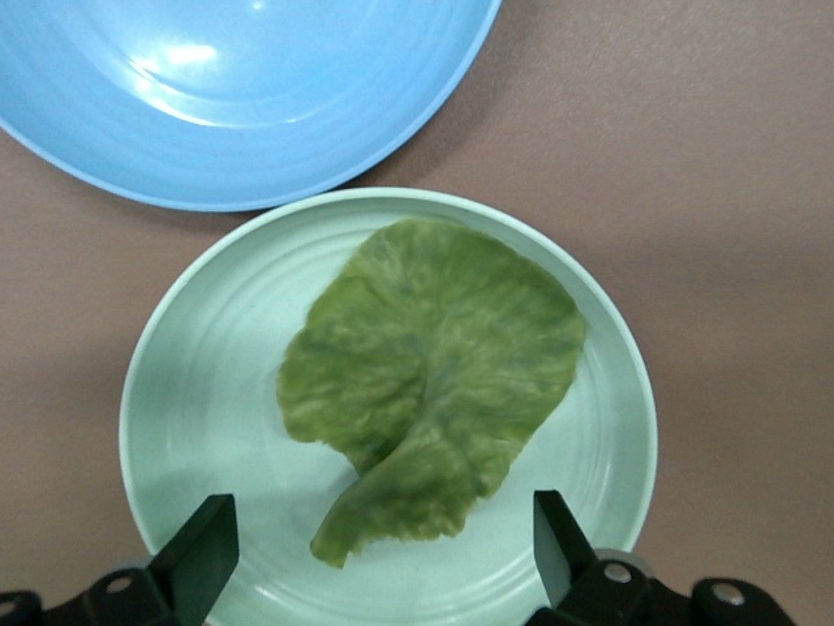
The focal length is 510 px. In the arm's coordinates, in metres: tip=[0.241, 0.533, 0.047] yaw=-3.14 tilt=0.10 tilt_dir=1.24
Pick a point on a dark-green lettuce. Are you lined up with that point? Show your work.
Dark-green lettuce: at (438, 378)
Going straight down, the gripper lands at: (394, 450)
Error right in the image ≈ 0.017 m
Error up in the image ≈ 0.027 m
Image right, in the arm's axes = (cos(yaw), sin(yaw)) = (cos(-3.14), sin(-3.14)) = (-1.000, -0.002)
Image up, in the arm's axes = (-sin(yaw), cos(yaw)) = (0.002, -1.000)
Move = error right · image right + error up · image up = 0.017 · (-1.000, -0.002) + 0.027 · (0.002, -1.000) = (-0.017, -0.027) m
Goal = tip + move = (0.241, 0.533) + (-0.017, -0.027) = (0.224, 0.506) m
Length of the move = √((-0.017)² + (-0.027)²) = 0.032 m
Lined up (within 0.02 m)? 0.032 ≥ 0.02, so no
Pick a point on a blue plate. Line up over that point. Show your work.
Blue plate: at (235, 93)
Going straight down, the gripper lands at: (394, 450)
Error right in the image ≈ -0.055 m
Error up in the image ≈ 0.133 m
Image right, in the arm's axes = (cos(yaw), sin(yaw)) = (cos(-3.14), sin(-3.14)) = (-1.000, -0.002)
Image up, in the arm's axes = (-sin(yaw), cos(yaw)) = (0.002, -1.000)
Move = error right · image right + error up · image up = -0.055 · (-1.000, -0.002) + 0.133 · (0.002, -1.000) = (0.055, -0.133) m
Goal = tip + move = (0.241, 0.533) + (0.055, -0.133) = (0.296, 0.400) m
Length of the move = √(0.055² + (-0.133)²) = 0.144 m
Already lined up (within 0.02 m)? 0.144 ≥ 0.02, so no
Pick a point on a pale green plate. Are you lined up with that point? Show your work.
Pale green plate: at (170, 390)
Going straight down, the gripper lands at: (394, 450)
Error right in the image ≈ -0.084 m
Error up in the image ≈ 0.025 m
Image right, in the arm's axes = (cos(yaw), sin(yaw)) = (cos(-3.14), sin(-3.14)) = (-1.000, -0.002)
Image up, in the arm's axes = (-sin(yaw), cos(yaw)) = (0.002, -1.000)
Move = error right · image right + error up · image up = -0.084 · (-1.000, -0.002) + 0.025 · (0.002, -1.000) = (0.084, -0.025) m
Goal = tip + move = (0.241, 0.533) + (0.084, -0.025) = (0.325, 0.508) m
Length of the move = √(0.084² + (-0.025)²) = 0.088 m
Lined up (within 0.02 m)? 0.088 ≥ 0.02, so no
